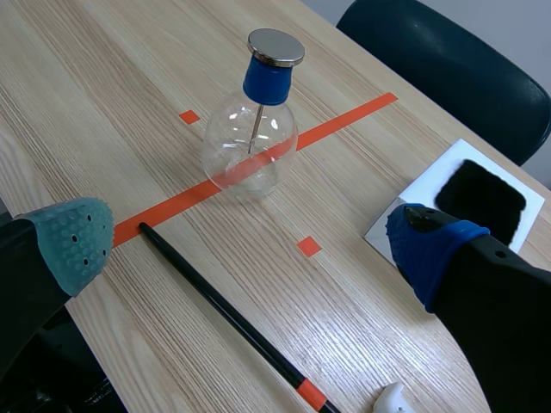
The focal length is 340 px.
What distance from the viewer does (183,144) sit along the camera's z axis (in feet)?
1.266

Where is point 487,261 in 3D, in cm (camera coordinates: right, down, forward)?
(4.6, 1.3, 7.4)

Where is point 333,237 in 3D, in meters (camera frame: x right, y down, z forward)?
(0.057, 0.036, 0.365)

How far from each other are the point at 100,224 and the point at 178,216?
234 millimetres

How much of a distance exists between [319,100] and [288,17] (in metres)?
0.226

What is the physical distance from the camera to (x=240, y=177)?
0.329 metres

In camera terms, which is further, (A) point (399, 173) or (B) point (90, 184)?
(A) point (399, 173)

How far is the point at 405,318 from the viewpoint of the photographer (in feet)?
1.088

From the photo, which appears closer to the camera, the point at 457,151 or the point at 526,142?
the point at 457,151

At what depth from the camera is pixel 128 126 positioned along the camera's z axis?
0.381 metres

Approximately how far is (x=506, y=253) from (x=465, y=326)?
0.020 metres

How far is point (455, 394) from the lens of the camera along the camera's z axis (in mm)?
301

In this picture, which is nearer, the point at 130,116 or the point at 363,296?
the point at 363,296

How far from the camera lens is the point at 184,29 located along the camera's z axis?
51.5 centimetres

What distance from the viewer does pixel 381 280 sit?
1.148ft

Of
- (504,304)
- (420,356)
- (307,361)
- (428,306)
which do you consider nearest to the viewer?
(504,304)

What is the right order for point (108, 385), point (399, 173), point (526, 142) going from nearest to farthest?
point (108, 385) < point (399, 173) < point (526, 142)

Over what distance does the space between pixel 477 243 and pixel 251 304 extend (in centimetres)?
24.7

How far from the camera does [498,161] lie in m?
0.520

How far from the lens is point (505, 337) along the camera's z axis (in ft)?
0.229

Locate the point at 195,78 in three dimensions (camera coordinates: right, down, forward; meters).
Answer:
(-0.116, -0.172, 0.456)

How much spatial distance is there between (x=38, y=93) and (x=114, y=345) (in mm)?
301
